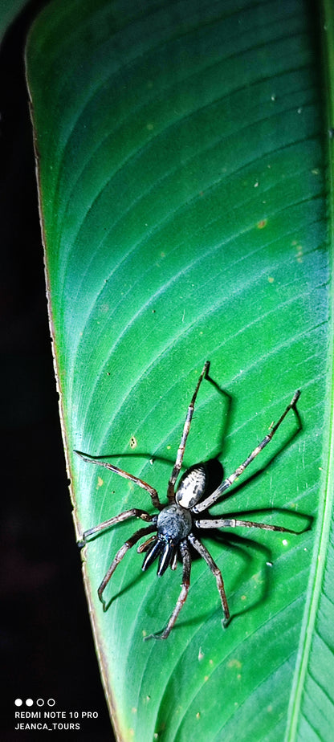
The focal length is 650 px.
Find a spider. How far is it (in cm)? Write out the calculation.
Pixel: (181, 515)
Edge pixels: (104, 609), (297, 390)
Apparent size = √((297 − 104)² + (609 − 390)²) = 292 px
Real size ≈ 7.8 cm
Depth = focal length × real size / apparent size = 650 × 7.8 / 292 = 17.4 cm
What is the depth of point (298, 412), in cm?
15.4
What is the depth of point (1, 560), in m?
0.222
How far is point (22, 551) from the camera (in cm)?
22.3
